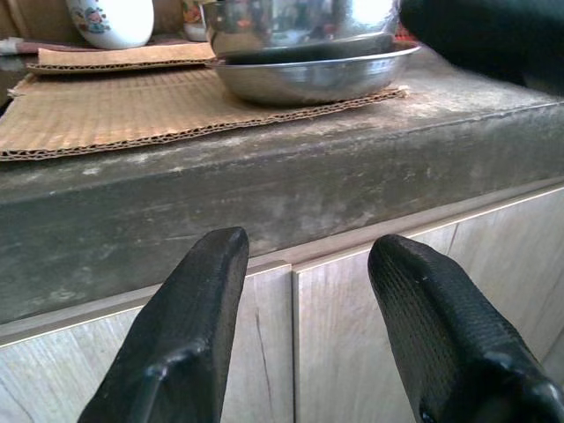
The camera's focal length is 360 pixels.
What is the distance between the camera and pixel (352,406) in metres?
0.402 m
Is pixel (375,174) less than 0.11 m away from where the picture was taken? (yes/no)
No
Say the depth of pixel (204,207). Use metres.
0.204 m
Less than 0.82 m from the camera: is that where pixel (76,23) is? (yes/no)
Yes
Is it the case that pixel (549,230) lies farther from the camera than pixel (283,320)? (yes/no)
Yes
